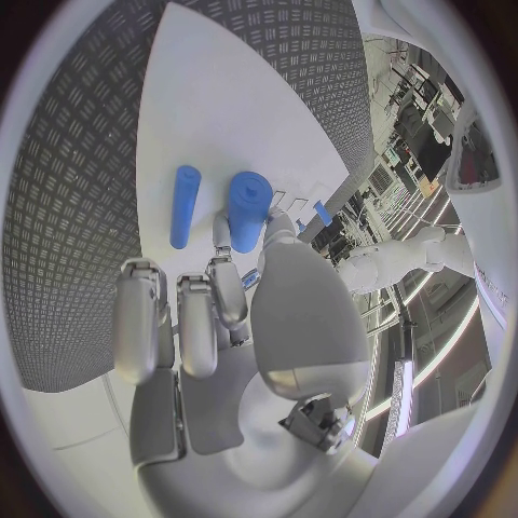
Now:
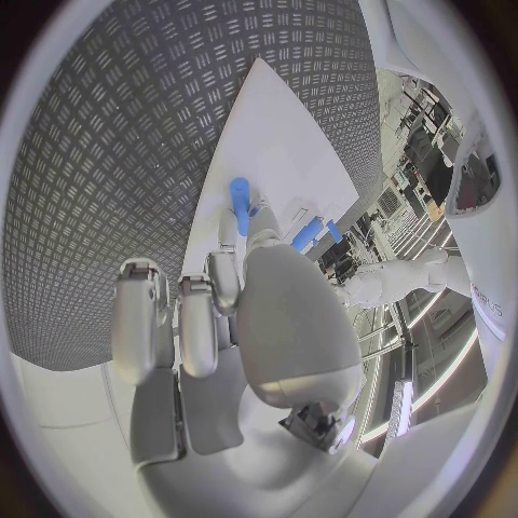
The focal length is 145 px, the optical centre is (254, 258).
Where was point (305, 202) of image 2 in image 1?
[283, 183]
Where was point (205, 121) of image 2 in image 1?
[120, 108]
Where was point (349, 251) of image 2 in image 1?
[342, 231]
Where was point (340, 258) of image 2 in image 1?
[333, 238]
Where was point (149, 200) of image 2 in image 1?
[85, 216]
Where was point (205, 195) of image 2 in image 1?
[145, 196]
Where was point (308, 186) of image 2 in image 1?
[283, 163]
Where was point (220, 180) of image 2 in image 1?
[158, 174]
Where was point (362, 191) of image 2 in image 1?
[353, 170]
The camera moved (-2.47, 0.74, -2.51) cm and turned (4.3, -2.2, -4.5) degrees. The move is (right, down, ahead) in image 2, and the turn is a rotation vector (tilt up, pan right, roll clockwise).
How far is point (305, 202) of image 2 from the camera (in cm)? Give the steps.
Match in image 1: (283, 183)
Lens distortion: too large to triangulate
Depth ~ 18.0 cm
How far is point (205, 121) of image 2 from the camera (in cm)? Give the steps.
Match in image 1: (120, 108)
Lens distortion: too large to triangulate
Depth ~ 6.3 cm
